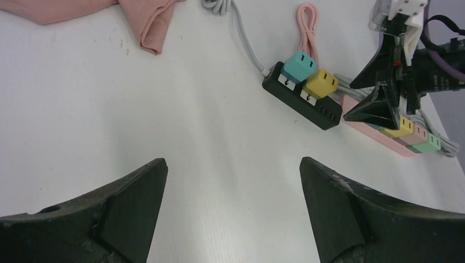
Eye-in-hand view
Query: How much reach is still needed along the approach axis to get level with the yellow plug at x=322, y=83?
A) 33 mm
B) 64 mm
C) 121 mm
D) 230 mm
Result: D)
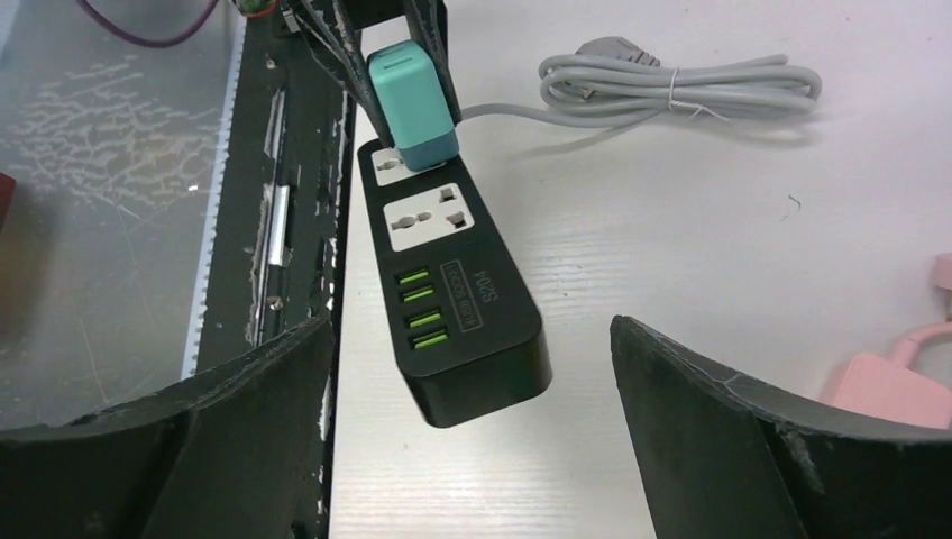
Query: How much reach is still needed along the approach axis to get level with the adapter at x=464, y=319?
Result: 7 mm.
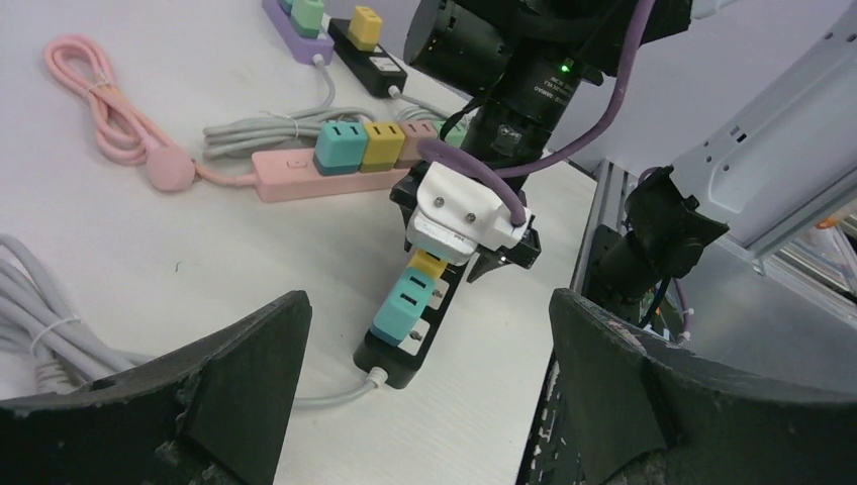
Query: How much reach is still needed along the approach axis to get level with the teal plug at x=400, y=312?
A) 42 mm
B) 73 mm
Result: B)
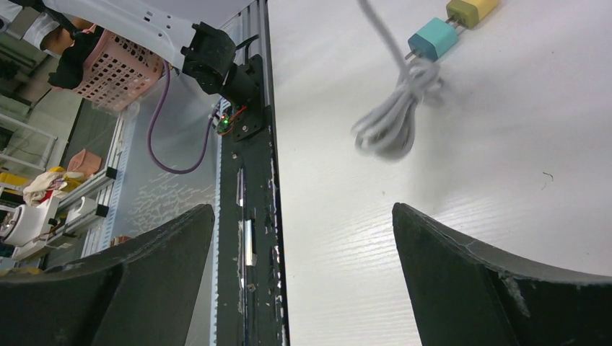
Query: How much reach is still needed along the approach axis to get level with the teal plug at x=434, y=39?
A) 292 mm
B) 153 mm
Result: A)
